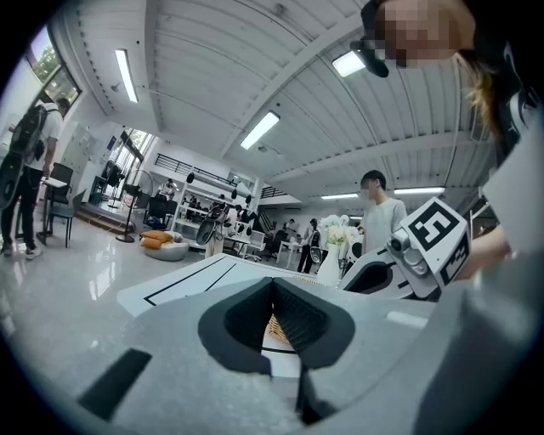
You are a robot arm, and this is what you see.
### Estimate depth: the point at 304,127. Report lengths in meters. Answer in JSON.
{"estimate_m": 2.1}

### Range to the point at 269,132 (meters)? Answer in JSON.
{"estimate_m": 2.4}

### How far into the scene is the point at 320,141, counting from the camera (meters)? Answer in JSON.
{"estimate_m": 2.3}

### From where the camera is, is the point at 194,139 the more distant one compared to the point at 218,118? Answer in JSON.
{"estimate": true}

